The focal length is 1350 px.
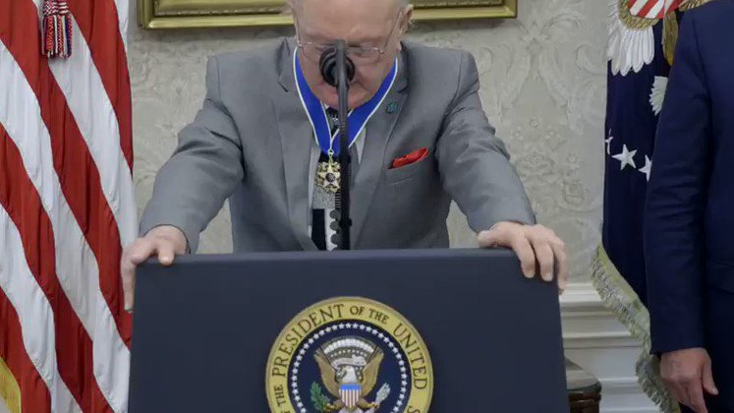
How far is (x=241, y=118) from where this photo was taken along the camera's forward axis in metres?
2.43

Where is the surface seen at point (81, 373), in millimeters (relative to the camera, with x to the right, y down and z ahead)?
(-758, 441, 3575)

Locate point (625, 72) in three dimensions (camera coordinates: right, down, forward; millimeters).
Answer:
(727, -378, 3810)

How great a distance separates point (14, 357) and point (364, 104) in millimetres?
1460

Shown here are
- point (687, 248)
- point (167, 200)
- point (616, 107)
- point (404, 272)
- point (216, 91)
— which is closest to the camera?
point (404, 272)

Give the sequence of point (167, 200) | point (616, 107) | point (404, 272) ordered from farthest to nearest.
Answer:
1. point (616, 107)
2. point (167, 200)
3. point (404, 272)

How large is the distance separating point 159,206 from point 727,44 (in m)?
1.48

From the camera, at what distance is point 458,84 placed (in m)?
2.50

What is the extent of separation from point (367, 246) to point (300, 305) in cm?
72

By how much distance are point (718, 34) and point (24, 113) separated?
168 centimetres

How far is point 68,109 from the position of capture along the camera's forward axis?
3454 millimetres

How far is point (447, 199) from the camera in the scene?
2.55 m

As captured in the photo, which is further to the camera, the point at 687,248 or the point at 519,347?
the point at 687,248

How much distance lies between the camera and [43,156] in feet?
11.1

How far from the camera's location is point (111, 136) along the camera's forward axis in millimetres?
3481

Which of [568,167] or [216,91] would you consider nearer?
[216,91]

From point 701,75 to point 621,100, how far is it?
846 millimetres

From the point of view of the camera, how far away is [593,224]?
450cm

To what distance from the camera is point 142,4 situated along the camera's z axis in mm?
3985

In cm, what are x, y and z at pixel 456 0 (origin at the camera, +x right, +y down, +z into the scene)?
(28, -65, 422)

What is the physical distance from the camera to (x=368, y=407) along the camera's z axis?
1710 mm

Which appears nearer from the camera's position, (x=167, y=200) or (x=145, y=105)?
(x=167, y=200)

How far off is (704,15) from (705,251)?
1.73 ft
